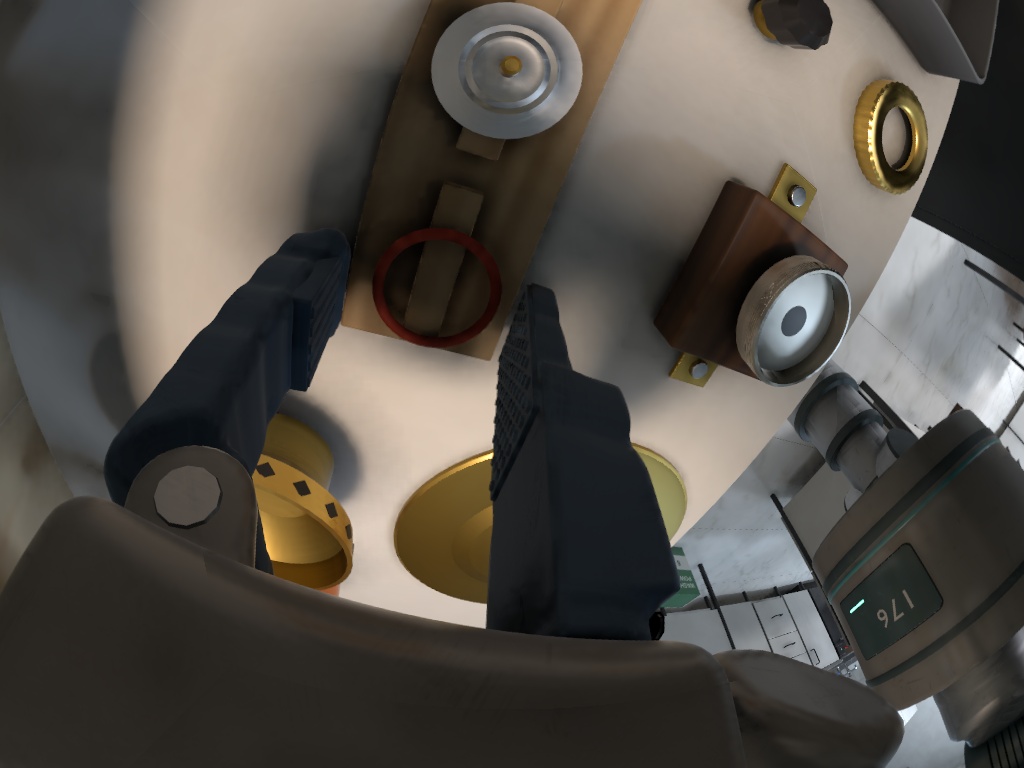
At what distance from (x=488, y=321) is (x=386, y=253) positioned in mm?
44

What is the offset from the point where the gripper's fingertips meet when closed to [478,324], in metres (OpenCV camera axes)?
(-0.012, 0.000, 0.006)

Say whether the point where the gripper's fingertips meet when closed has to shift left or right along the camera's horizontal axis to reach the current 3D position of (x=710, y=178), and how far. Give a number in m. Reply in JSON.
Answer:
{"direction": "right", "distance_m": 0.079}

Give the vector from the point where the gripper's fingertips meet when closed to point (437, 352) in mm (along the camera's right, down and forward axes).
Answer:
(-31, 8, 30)

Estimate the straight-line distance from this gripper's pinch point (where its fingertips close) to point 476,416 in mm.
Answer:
67

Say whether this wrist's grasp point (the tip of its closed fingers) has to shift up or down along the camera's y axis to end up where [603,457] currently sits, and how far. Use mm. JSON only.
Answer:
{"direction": "down", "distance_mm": 34}

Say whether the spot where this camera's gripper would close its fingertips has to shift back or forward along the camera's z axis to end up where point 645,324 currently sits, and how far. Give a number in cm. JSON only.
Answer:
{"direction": "forward", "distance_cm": 3.2}

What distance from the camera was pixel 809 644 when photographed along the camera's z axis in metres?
2.170

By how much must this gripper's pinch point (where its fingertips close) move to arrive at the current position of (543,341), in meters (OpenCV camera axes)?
(0.008, 0.011, -0.042)

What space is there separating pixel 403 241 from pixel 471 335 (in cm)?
4.3

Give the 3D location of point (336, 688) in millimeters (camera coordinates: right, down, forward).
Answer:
(-14, 24, 24)

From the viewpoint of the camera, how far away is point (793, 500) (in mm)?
1566

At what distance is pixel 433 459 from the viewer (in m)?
0.211

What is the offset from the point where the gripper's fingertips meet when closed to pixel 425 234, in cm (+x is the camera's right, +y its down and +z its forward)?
(-2.7, -2.7, -1.7)

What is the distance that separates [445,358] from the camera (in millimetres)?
175

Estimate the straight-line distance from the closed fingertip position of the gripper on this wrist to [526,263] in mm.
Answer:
24

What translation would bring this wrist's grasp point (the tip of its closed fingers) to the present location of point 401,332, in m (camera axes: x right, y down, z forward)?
(-0.040, 0.003, 0.004)

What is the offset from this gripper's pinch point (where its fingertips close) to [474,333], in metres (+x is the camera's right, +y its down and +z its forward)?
(-0.013, 0.003, 0.007)

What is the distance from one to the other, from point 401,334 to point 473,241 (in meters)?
0.043

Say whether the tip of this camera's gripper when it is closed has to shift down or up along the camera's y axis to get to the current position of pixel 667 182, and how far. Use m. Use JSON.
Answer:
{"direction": "up", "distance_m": 0.055}
